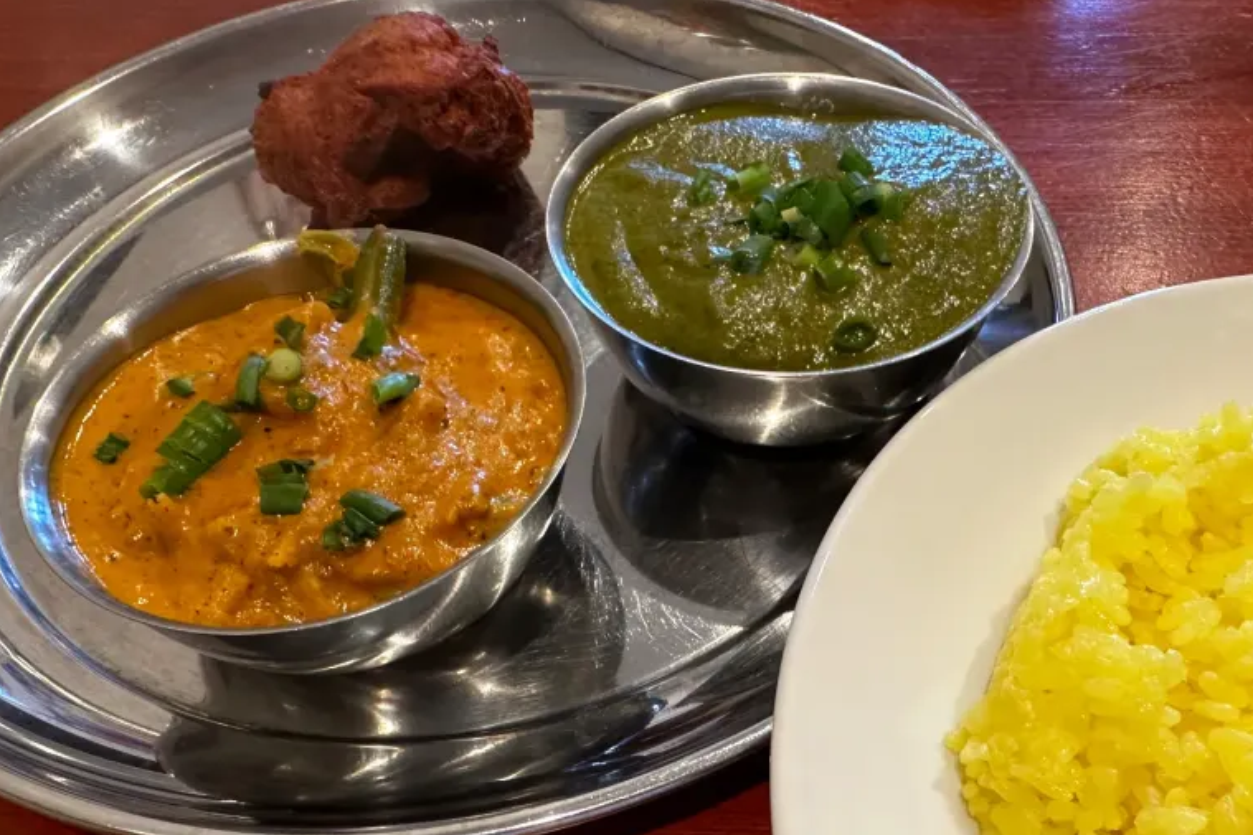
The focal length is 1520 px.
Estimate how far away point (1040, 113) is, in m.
0.384
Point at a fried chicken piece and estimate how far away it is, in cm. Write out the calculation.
Location: (393, 122)
Edge pixels: (258, 159), (522, 83)
Apparent span = sqrt((522 - 258)^2 + (159 - 83)^2) = 275 px
True span: about 5.7 cm
Distance = focal length * true span / apparent span = 1520 * 5.7 / 275 = 31.5 cm
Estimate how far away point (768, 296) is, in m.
0.288
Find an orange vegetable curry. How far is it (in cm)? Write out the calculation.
Location: (345, 443)
Edge pixels: (68, 527), (563, 393)
Apparent span = sqrt((563 - 68)^2 + (527 - 393)^2) = 513 px
True span: about 9.1 cm
Distance = focal length * true span / apparent span = 1520 * 9.1 / 513 = 27.0 cm
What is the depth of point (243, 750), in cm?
26.3
